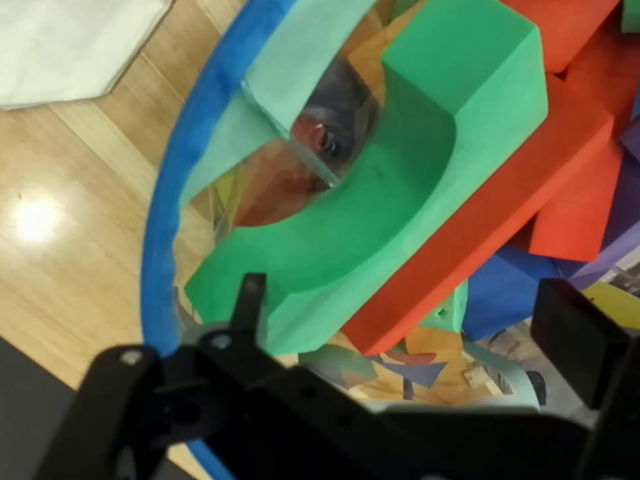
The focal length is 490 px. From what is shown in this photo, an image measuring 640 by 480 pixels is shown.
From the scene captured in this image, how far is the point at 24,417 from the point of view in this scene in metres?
0.45

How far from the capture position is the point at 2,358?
16.78 inches

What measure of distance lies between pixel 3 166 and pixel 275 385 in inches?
14.62

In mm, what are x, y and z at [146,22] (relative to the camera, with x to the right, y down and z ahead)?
(-121, -151, 339)

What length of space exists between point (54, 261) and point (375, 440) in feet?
1.31

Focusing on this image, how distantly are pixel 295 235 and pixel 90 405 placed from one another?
0.12 metres

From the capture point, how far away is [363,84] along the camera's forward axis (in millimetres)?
275

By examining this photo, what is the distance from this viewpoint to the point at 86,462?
78 mm

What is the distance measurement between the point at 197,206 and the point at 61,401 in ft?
0.76

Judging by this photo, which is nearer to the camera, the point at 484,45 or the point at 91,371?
the point at 91,371

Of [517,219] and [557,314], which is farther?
[517,219]

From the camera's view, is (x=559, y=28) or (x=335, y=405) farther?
(x=559, y=28)

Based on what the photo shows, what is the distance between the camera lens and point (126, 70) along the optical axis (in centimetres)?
35.6

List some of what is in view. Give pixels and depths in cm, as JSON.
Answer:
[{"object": "bright green block", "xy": [379, 234], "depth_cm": 19.6}, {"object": "long red block", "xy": [473, 234], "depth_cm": 21.5}]

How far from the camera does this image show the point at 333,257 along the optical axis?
196 mm

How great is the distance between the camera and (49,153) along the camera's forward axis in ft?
1.22

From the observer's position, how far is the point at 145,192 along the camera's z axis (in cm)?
39.8

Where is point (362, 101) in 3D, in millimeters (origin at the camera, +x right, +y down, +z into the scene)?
(24, -78, 275)
